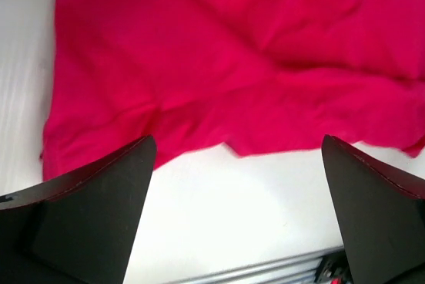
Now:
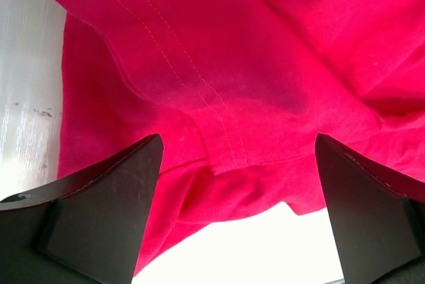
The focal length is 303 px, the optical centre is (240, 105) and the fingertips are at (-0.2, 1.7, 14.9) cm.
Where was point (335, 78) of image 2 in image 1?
[238, 36]
